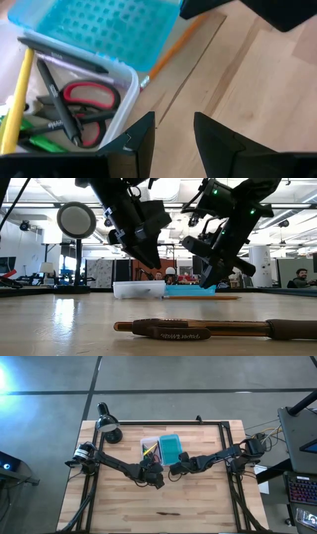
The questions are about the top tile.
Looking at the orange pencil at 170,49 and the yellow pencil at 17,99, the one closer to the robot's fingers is the orange pencil.
